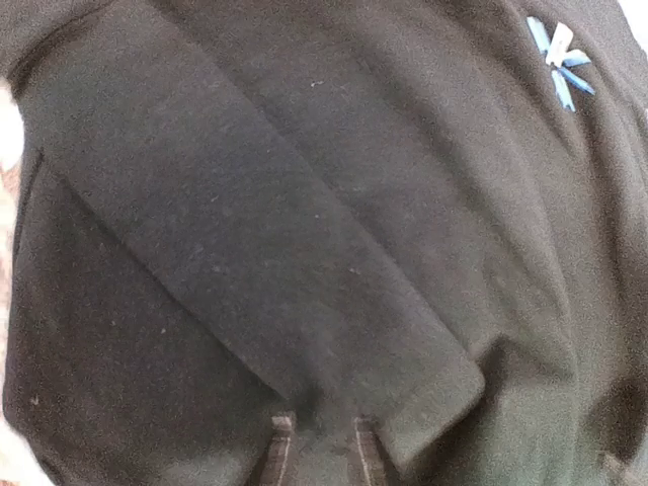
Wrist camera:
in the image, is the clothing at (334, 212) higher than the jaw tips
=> yes
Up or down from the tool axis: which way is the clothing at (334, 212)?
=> up
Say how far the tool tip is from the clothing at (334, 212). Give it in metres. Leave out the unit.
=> 0.074
